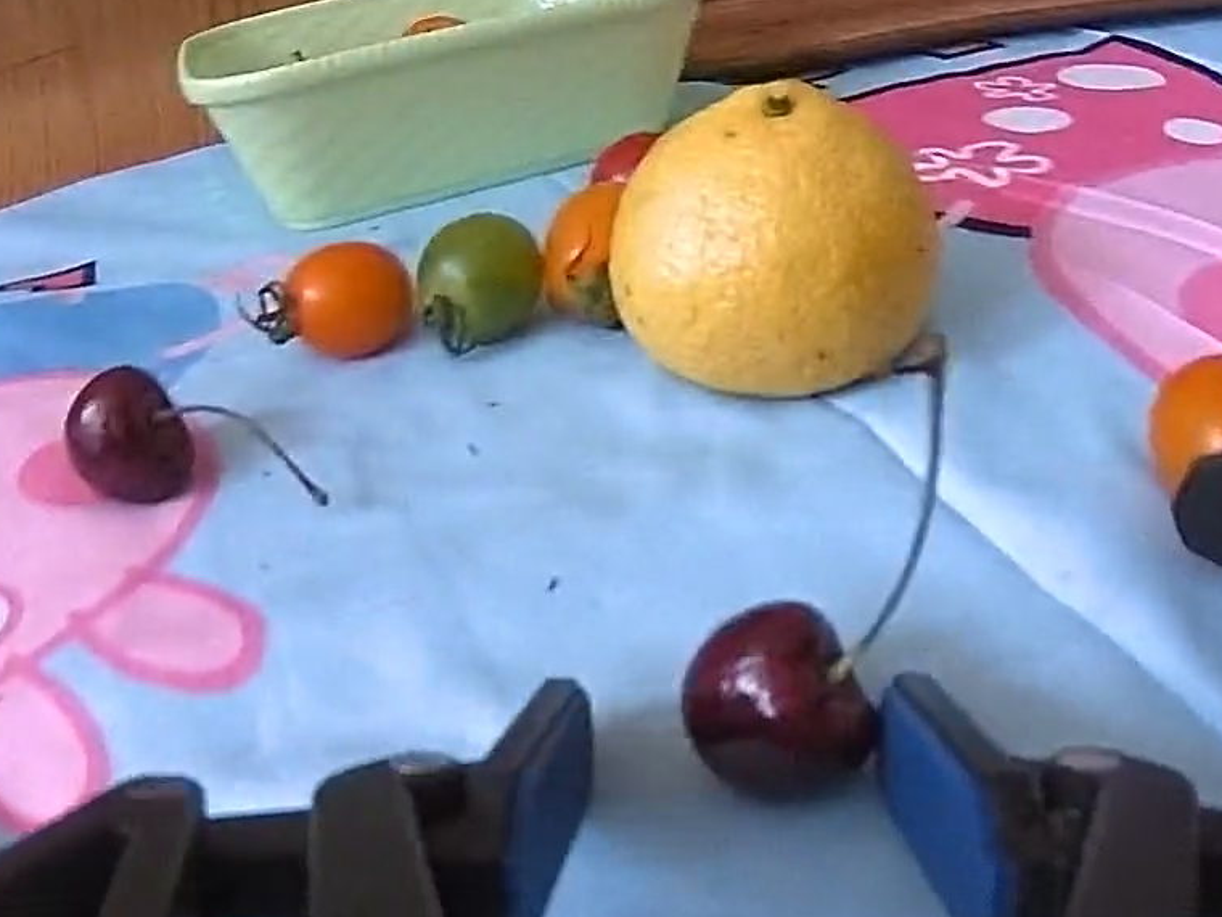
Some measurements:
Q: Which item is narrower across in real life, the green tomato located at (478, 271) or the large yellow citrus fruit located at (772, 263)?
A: green tomato
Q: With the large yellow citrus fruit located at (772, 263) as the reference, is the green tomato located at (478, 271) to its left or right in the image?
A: left
